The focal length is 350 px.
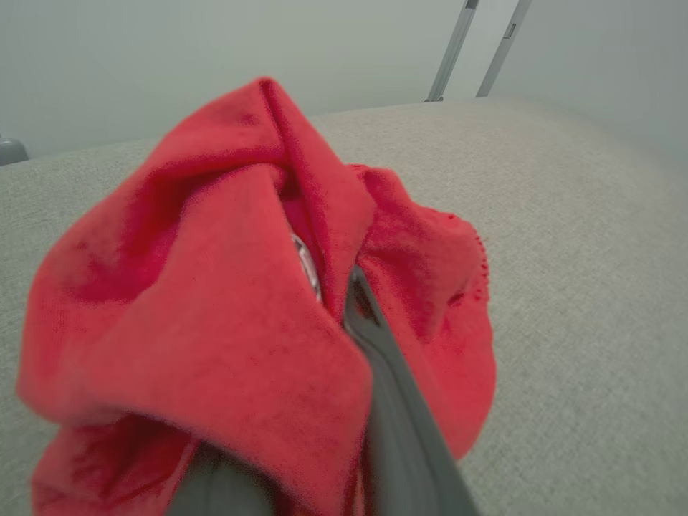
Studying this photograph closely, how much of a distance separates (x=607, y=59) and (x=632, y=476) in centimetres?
90.8

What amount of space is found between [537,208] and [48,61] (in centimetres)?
60.8

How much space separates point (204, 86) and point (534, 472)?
675mm

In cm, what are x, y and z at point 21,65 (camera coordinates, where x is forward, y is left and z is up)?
(40.5, 41.4, 24.7)

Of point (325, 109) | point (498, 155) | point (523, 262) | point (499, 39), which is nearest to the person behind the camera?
point (523, 262)

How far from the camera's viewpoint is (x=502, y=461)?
0.14m

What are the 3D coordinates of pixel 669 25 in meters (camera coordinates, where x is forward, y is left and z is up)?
(0.659, -0.628, 0.449)

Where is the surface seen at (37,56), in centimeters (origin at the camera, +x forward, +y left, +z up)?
(41.1, 39.6, 26.1)

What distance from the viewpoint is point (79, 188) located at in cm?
22.0

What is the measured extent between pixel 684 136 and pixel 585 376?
80.5 cm

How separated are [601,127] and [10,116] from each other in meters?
0.92

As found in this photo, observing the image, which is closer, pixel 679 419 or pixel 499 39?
pixel 679 419

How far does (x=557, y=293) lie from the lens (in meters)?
0.23

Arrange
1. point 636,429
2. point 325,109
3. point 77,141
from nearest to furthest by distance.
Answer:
1. point 636,429
2. point 77,141
3. point 325,109

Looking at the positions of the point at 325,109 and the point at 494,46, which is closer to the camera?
the point at 325,109

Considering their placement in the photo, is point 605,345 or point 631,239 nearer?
point 605,345

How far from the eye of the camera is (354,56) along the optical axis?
0.78 meters

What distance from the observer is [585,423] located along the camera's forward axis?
16.6 centimetres

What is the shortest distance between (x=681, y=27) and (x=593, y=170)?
21.30 inches

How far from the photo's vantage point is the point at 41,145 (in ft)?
1.56

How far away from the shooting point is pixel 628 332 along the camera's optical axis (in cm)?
21.8

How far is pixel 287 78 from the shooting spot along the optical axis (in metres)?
0.69

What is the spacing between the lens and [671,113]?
27.41 inches
